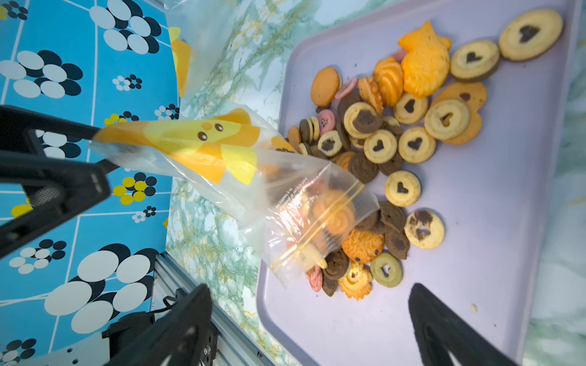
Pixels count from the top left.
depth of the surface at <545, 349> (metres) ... 0.133
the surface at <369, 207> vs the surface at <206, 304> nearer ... surface at <206, 304>
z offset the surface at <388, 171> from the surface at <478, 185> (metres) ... 0.037
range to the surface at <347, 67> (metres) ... 0.243
